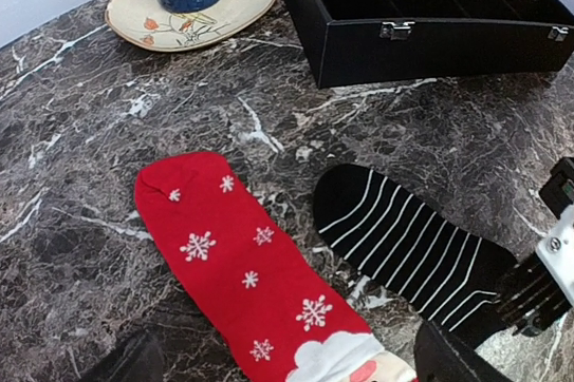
Exchanging the black sock at pixel (445, 269) with the red sock at pixel (293, 335), does the black sock at pixel (445, 269) travel toward the image's right or left side? -> Left
A gripper sweeps horizontally across the image from the left edge to the right edge. Which does it pass first, the red sock at pixel (293, 335) or the black sock at pixel (445, 269)? -> The red sock
Which side should I shove the cream plate at pixel (135, 14) from, right or left, so it slides out of the frame across the more distant side edge? -> Left
